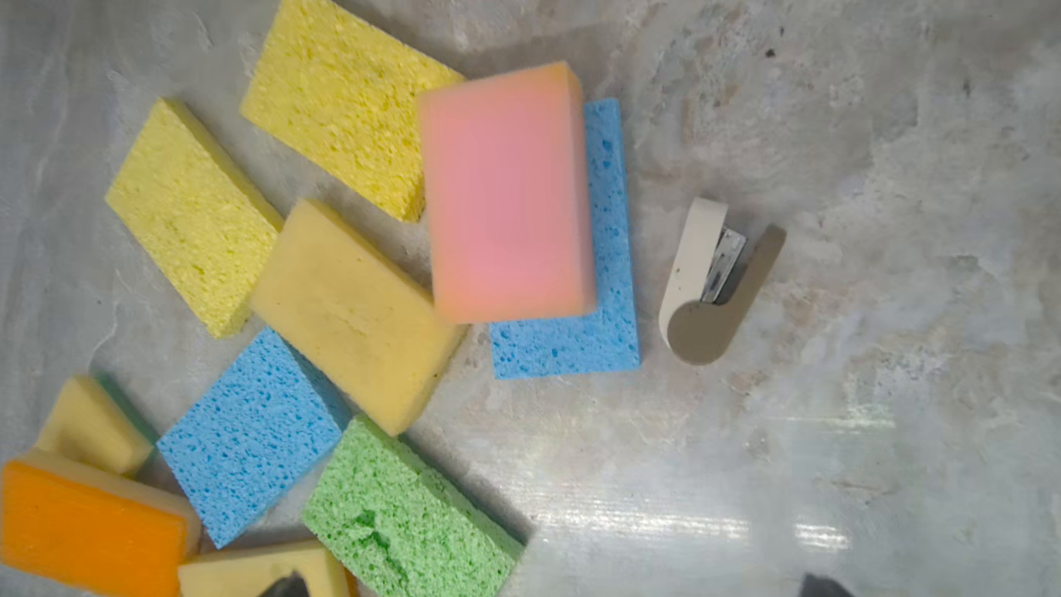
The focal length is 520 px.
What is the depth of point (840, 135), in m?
0.237
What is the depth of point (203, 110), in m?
0.329
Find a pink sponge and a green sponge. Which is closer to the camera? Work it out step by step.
Pink sponge: at (503, 125), depth ≈ 23.4 cm
Green sponge: at (421, 547), depth ≈ 28.5 cm
Comparison: 23.4 < 28.5
Closer: pink sponge
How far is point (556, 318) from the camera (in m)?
0.263
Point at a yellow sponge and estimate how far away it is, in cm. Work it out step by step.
Pixel: (339, 80)
Edges: (318, 163), (390, 36)
Size in pixels = √((390 - 318)² + (163 - 36)²) = 146 px
Real size ≈ 7.6 cm
Distance = focal length × real size / size in pixels = 520 × 7.6 / 146 = 27.1 cm
